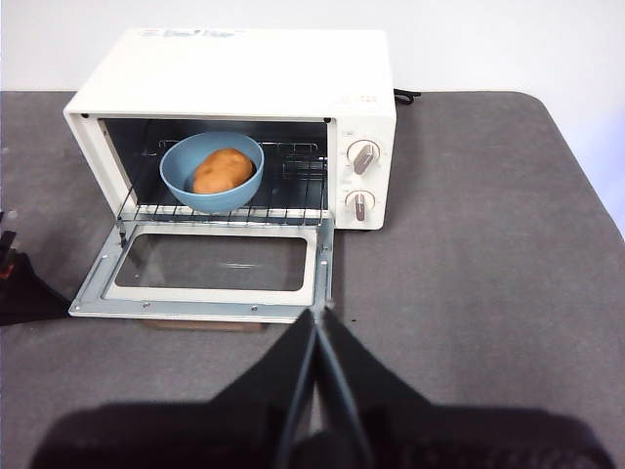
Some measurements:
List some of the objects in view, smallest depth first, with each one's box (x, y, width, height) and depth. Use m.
1. white toaster oven: [64, 28, 332, 294], 0.474 m
2. brown potato: [192, 149, 62, 44], 0.531 m
3. blue bowl: [160, 132, 105, 81], 0.557 m

